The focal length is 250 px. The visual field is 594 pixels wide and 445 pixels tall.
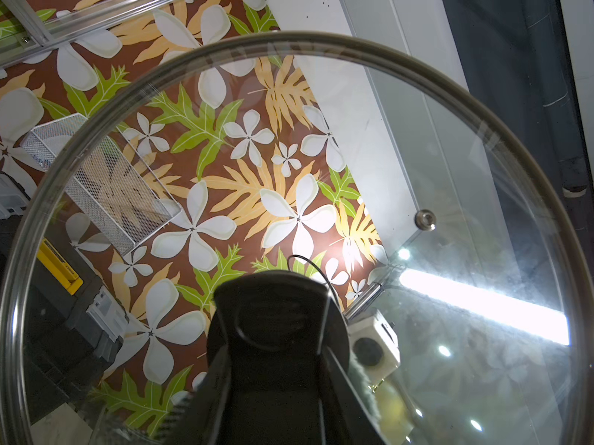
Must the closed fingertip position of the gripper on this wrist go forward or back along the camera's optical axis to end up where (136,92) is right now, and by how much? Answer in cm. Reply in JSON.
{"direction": "forward", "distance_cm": 3.7}

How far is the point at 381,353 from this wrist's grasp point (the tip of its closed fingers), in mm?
120

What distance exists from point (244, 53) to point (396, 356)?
212mm

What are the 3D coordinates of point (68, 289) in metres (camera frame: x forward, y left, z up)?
(0.425, 0.419, -0.114)

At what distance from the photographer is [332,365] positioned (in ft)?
0.271

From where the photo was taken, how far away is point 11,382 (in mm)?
116

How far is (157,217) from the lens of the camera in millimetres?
619

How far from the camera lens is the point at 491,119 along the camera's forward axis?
136mm

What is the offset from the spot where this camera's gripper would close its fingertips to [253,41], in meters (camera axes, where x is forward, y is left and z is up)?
(0.042, 0.017, 0.145)

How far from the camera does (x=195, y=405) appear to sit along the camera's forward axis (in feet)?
0.211

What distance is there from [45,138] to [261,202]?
481 millimetres

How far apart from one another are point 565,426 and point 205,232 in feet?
2.174

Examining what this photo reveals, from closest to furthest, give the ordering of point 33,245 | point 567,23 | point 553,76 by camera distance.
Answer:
point 33,245
point 567,23
point 553,76

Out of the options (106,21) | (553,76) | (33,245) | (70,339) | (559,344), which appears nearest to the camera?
(33,245)

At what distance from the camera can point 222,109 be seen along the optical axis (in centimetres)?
67.5

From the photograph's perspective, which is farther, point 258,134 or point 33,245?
point 258,134

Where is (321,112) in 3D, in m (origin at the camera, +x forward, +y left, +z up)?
(0.804, -0.074, 0.329)

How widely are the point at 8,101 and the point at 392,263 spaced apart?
113.9 centimetres

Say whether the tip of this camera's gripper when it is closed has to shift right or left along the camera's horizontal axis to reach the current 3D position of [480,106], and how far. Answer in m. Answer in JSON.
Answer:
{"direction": "right", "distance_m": 0.103}

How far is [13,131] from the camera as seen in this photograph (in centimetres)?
49.6

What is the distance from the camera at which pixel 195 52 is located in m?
0.136

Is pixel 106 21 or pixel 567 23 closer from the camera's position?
pixel 106 21

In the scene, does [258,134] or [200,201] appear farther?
[258,134]

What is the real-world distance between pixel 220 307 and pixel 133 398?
79.8cm

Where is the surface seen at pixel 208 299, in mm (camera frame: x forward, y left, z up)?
(686, 250, -201)

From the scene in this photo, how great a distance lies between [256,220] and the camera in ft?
2.401

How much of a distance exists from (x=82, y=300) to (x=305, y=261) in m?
0.567
